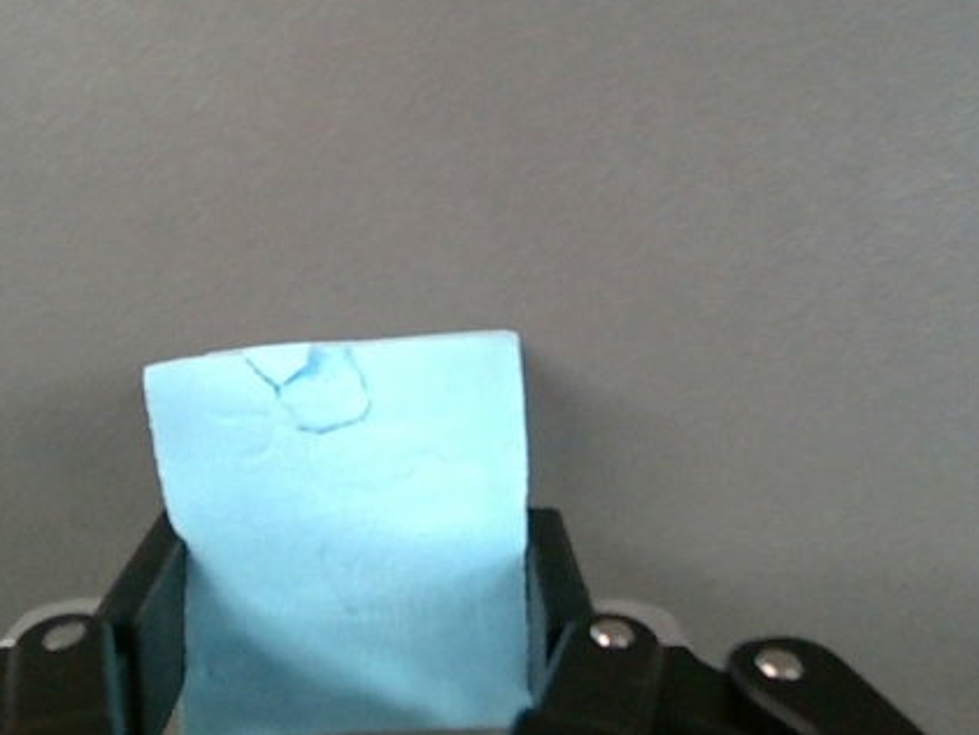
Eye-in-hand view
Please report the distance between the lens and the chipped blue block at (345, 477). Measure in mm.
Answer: 144
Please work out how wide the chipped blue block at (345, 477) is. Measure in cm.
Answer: 5.4
